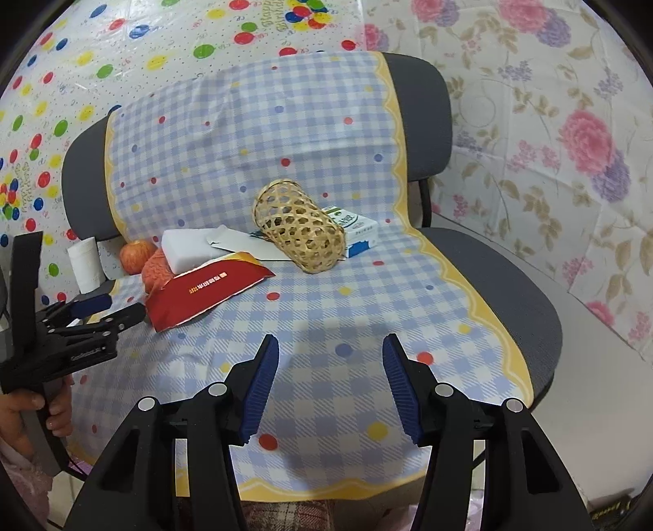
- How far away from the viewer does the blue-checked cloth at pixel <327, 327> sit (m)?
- 0.243 m
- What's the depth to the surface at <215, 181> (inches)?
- 15.0 in
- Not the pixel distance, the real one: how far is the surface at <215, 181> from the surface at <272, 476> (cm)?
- 42.6 cm
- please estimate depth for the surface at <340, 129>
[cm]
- 37.2 cm
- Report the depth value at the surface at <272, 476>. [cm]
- 15.5 cm
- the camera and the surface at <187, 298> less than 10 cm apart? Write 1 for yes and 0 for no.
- 0
